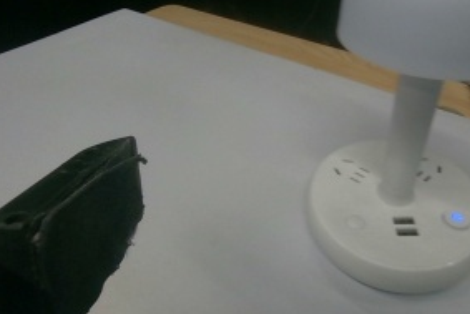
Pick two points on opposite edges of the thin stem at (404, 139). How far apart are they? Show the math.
Actual size ≈ 2.0 cm
Endpoints: (389, 135), (424, 145)
Size in pixels = √((424 − 389)² + (145 − 135)²) = 36 px
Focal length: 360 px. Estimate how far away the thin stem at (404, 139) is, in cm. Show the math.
Depth = focal length × actual size ÷ size in pixels = 360 × 2.0 ÷ 36 = 20.0 cm
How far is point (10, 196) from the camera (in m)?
0.295
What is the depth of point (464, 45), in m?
0.140
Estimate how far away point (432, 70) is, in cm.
14.6
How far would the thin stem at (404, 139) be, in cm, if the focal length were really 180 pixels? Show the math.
Depth = focal length × actual size ÷ size in pixels = 180 × 2.0 ÷ 36 = 10.0 cm
